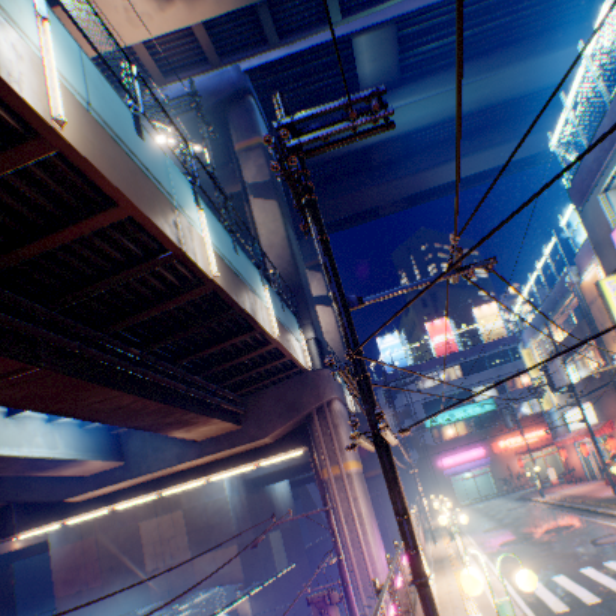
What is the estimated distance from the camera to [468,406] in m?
49.2

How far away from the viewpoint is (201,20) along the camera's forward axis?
21582mm

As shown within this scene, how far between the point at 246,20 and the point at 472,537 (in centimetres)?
2766

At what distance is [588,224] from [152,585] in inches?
1224

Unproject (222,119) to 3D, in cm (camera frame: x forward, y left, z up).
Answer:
(2777, 430, 971)

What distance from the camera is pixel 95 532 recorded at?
31079 mm

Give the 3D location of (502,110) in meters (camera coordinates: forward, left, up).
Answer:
(34.12, -13.68, 13.47)

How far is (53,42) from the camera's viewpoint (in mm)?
8209

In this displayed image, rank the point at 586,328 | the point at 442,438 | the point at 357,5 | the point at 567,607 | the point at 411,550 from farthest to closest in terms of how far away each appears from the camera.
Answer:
the point at 442,438 > the point at 586,328 > the point at 357,5 > the point at 567,607 > the point at 411,550

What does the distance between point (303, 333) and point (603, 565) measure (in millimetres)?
14545

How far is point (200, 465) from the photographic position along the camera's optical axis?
2195cm

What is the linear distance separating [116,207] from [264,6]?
17.9 m

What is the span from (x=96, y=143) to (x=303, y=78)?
22901 millimetres

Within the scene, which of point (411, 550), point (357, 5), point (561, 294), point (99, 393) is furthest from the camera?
point (561, 294)

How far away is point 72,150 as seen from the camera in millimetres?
7727

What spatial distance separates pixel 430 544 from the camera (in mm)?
24527

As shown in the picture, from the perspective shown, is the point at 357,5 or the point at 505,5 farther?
the point at 505,5

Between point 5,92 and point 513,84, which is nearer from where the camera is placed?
point 5,92

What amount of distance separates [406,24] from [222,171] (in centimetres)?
1285

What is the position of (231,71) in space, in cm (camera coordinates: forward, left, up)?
(2728, 370, 1188)

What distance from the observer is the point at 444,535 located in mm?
26427

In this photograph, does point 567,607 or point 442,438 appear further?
point 442,438

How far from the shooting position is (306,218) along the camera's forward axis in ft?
27.7
